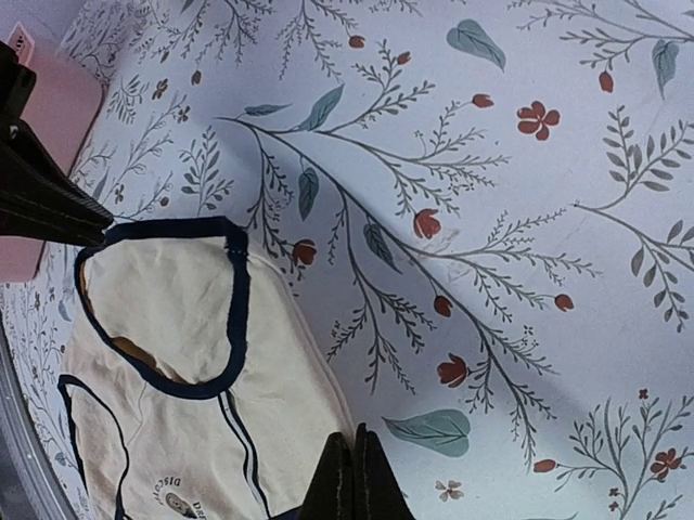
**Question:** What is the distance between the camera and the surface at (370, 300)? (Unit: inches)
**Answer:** 5.6 in

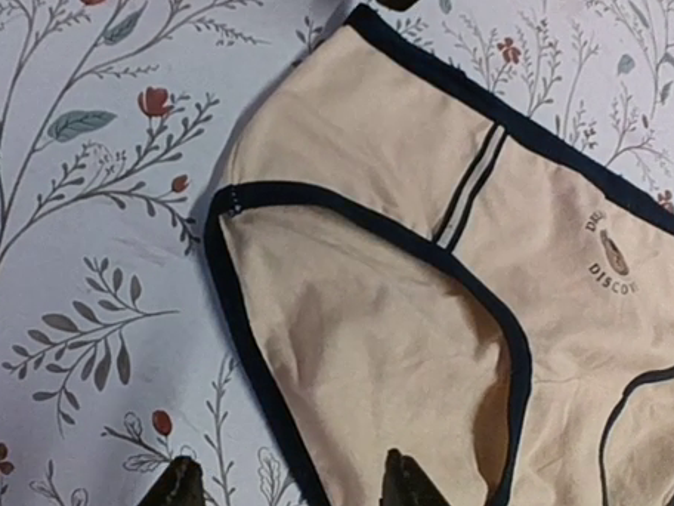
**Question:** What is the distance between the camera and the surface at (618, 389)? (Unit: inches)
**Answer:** 8.0 in

